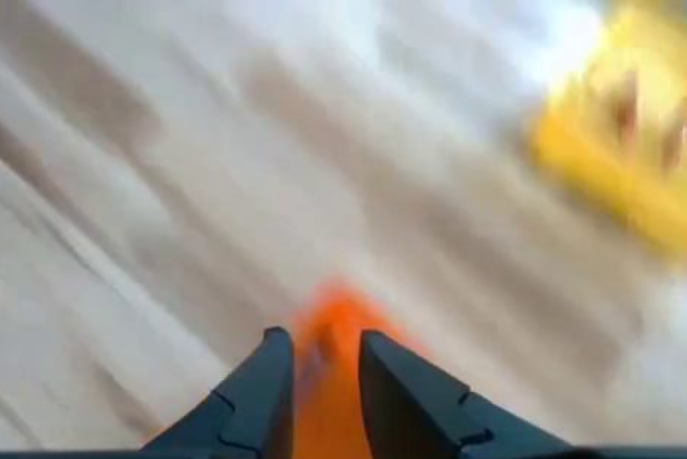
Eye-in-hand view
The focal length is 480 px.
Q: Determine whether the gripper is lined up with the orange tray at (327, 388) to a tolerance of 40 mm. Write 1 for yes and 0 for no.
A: 0
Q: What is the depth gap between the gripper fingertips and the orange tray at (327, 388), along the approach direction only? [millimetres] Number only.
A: 123
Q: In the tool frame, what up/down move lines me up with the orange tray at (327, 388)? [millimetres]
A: down: 96
